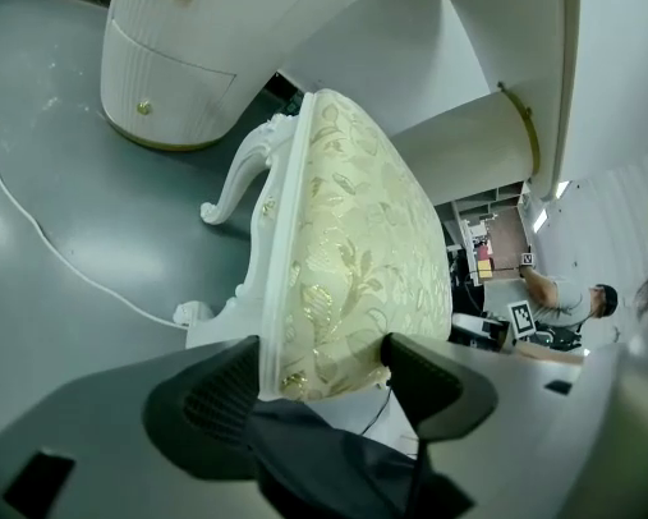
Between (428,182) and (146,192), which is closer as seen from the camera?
(146,192)

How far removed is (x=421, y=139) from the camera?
45.8 cm

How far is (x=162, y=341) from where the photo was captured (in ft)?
0.928

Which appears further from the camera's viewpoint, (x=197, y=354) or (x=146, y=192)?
(x=146, y=192)

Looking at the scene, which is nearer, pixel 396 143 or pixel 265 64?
pixel 265 64

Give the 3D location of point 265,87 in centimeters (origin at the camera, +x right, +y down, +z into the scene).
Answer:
(-22.9, -65.3, 55.6)

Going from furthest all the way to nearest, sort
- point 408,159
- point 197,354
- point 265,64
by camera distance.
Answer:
point 408,159 → point 265,64 → point 197,354

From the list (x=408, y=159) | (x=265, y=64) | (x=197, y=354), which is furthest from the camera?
(x=408, y=159)

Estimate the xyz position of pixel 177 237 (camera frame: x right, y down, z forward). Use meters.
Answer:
(-0.296, -0.039, 0.332)

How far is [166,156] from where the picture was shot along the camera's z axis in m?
0.321

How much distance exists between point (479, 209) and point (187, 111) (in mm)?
1921

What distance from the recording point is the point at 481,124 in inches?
13.62

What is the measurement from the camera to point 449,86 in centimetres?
39.6

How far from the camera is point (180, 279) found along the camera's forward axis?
32.6 centimetres

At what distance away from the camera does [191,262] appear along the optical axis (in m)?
0.344

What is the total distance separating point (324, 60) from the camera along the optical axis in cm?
44.5

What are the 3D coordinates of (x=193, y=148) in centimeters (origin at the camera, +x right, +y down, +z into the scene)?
(-31.5, -25.9, 36.6)

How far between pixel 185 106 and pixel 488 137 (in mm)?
695

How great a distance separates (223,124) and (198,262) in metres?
0.327

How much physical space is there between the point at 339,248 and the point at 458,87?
723mm

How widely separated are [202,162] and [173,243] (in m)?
0.208

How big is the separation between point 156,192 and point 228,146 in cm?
23.1

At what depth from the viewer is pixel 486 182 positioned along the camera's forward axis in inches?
17.83
